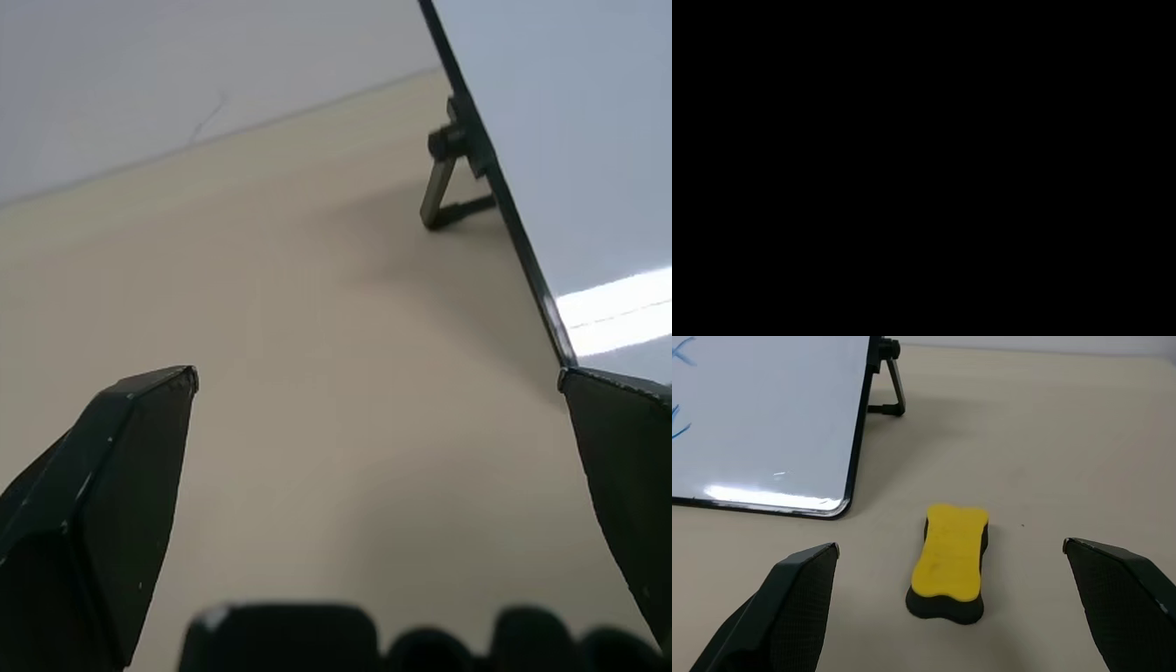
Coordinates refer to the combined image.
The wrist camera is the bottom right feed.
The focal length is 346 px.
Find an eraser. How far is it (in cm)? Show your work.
Pixel: (948, 560)
Endpoints: (918, 560), (981, 567)
Span in the image = sqrt((981 - 918)^2 + (567 - 560)^2) = 63 px
Real span: about 3.0 cm
Depth = focal length * real span / span in the image = 346 * 3.0 / 63 = 16.5 cm
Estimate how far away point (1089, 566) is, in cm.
9.1
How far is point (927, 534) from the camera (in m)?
0.18
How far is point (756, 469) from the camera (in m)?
0.22
